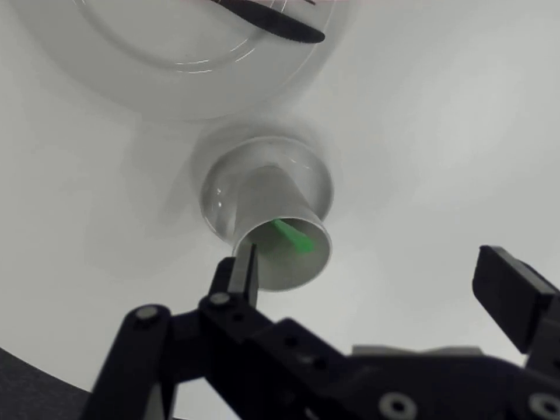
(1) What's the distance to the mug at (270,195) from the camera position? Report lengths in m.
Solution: I'd say 0.390 m.
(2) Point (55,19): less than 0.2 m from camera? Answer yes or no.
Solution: no
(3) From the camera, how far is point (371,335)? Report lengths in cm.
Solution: Roughly 62.0 cm from the viewpoint.
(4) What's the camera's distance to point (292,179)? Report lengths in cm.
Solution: About 44.6 cm.
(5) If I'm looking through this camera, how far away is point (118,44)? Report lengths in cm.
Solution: I'd estimate 36.2 cm.
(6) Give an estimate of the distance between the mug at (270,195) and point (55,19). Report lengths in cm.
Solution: Roughly 22.3 cm.
